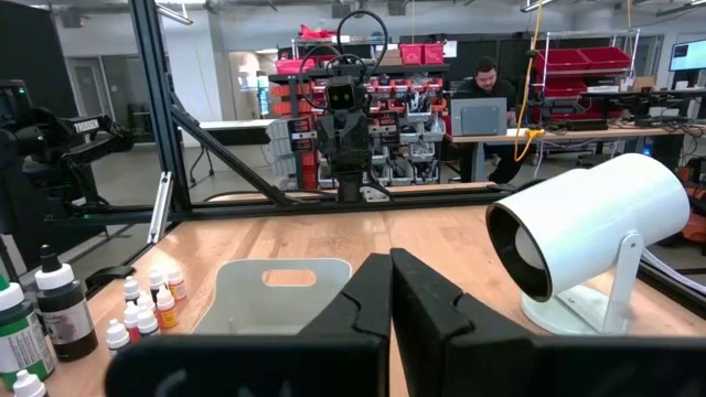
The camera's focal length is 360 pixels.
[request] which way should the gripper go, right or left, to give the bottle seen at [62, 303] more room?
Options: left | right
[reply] right
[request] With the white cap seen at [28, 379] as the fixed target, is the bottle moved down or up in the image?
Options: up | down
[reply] down
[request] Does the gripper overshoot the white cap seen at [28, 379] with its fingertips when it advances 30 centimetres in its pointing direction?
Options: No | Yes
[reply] Yes
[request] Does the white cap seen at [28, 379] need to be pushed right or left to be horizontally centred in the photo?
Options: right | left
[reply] right
